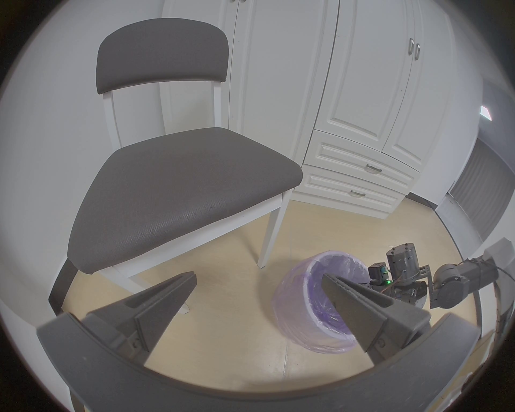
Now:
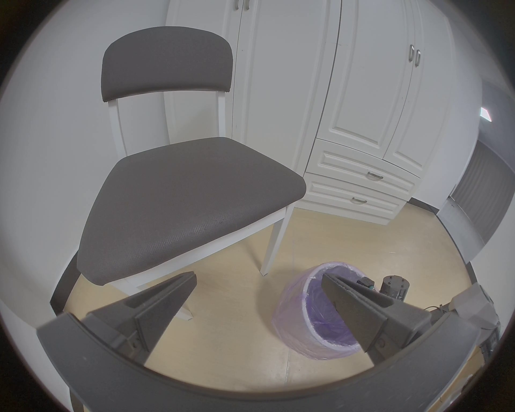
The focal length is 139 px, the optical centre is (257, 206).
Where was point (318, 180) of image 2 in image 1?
[316, 172]
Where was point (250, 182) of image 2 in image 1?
[244, 168]
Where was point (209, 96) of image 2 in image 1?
[205, 87]
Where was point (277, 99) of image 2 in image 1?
[274, 90]
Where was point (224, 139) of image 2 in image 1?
[220, 129]
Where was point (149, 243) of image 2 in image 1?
[137, 229]
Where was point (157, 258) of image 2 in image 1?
[145, 244]
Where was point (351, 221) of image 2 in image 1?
[349, 214]
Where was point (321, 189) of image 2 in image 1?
[319, 181]
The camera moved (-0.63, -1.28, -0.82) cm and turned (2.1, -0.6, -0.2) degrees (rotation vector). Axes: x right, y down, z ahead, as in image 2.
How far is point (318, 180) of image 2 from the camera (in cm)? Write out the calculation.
Same point in image 1: (316, 172)
Lens distortion: small
Without the rotation = (316, 172) rotated by (-2.1, 0.6, 0.2) degrees = (317, 177)
Disparity in y = 177 − 180 = -3 px, too small to triangulate
Depth by eye ≈ 72.3 cm
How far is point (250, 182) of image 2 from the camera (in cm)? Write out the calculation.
Same point in image 1: (244, 168)
Lens distortion: small
Without the rotation = (244, 168) rotated by (-2.1, 0.6, 0.2) degrees = (246, 173)
Disparity in y = 173 − 182 = -9 px, too small to triangulate
Depth by eye ≈ 23.2 cm
